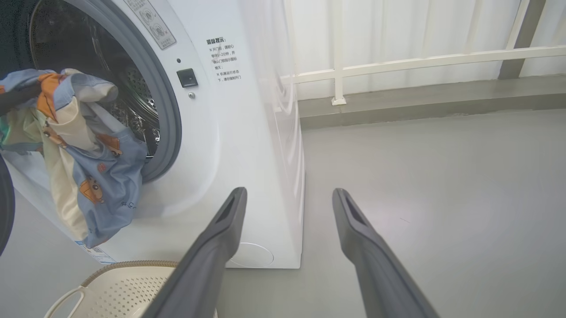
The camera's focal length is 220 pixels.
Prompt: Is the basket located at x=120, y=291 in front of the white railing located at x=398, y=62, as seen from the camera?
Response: yes

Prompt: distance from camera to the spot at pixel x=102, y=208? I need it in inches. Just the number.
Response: 13.1

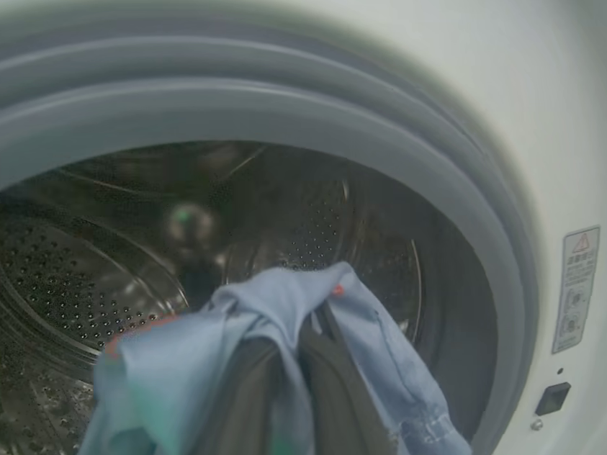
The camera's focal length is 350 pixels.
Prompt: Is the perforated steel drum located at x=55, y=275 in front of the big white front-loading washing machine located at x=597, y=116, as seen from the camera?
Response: no

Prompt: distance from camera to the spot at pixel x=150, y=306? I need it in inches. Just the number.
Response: 19.2

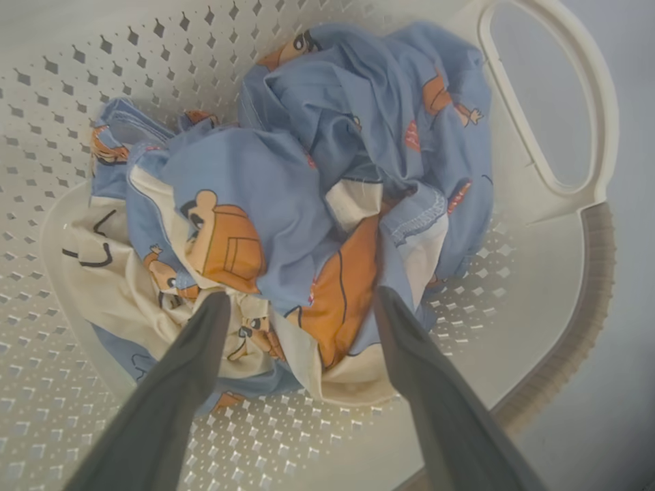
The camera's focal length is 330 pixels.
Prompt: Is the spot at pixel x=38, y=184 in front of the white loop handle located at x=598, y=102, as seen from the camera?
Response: no

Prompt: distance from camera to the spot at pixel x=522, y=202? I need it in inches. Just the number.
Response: 7.4

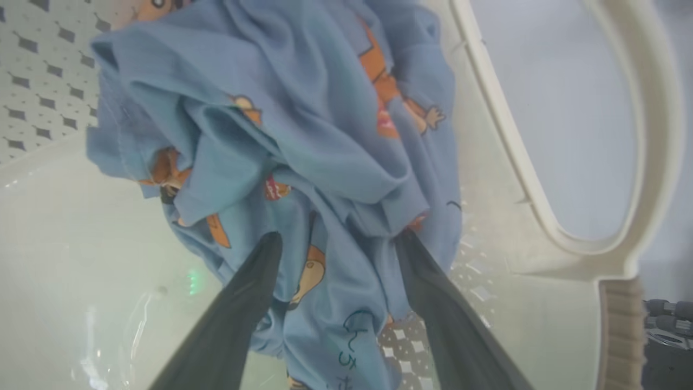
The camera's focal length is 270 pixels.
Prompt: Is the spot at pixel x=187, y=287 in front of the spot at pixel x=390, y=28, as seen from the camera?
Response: no

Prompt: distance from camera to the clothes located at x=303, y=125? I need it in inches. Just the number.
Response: 2.8

